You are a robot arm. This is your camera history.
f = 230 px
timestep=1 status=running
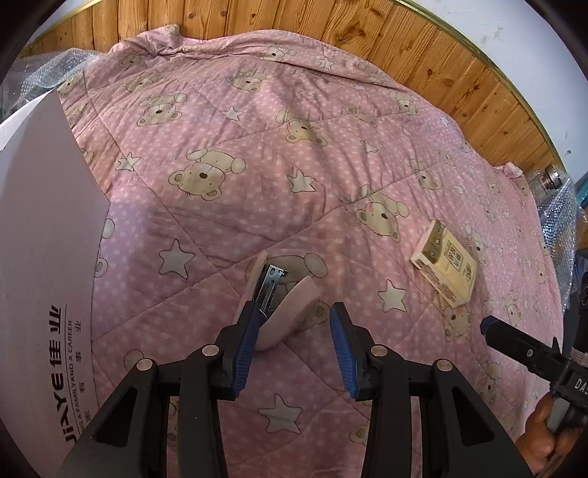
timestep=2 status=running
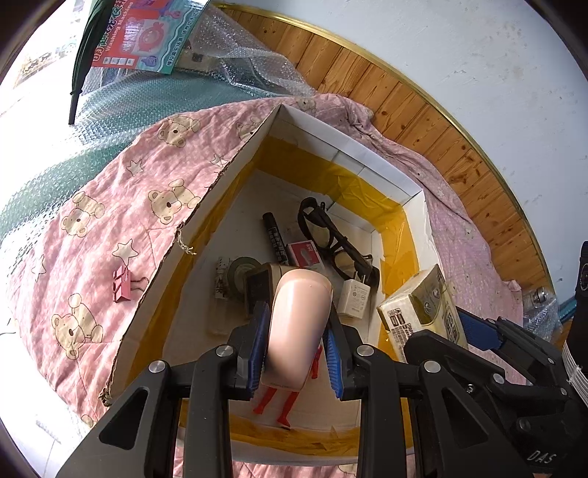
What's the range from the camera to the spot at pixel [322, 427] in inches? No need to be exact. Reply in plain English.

The spot at pixel [322, 427] sits 7 in from the camera.

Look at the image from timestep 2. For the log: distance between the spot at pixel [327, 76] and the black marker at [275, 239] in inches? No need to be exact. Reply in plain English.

The direct distance between the spot at pixel [327, 76] and the black marker at [275, 239] works out to 22 in.

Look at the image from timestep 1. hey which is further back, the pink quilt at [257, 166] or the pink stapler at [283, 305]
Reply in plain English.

For the pink quilt at [257, 166] versus the pink stapler at [283, 305], the deeper object is the pink quilt.

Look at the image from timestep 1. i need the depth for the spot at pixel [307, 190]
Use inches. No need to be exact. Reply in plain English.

In camera coordinates, the spot at pixel [307, 190] has a depth of 8 in.

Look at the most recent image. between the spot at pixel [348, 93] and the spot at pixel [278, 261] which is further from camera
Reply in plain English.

Between the spot at pixel [348, 93] and the spot at pixel [278, 261], the one lying at greater depth is the spot at pixel [348, 93].

